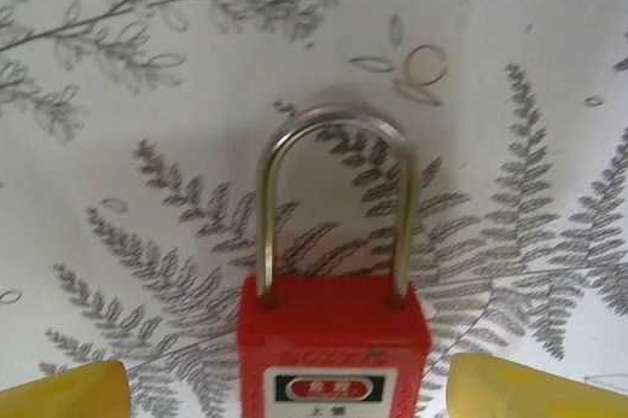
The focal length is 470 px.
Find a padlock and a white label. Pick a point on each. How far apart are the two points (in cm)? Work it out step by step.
Padlock: pixel (332, 347), depth ≈ 9.2 cm
White label: pixel (327, 413), depth ≈ 10.1 cm
Difference in the image plane ≈ 1.7 cm
Depth difference = 10.1 - 9.2 = 0.9 cm
Total distance = sqrt(difference in the image plane^2 + depth difference^2) = sqrt(1.7^2 + 0.9^2) = 1.9 cm
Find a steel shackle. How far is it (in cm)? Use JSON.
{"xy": [325, 116], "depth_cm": 8.9}
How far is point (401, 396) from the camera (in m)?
0.098
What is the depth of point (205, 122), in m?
0.091
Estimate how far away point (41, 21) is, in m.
0.083
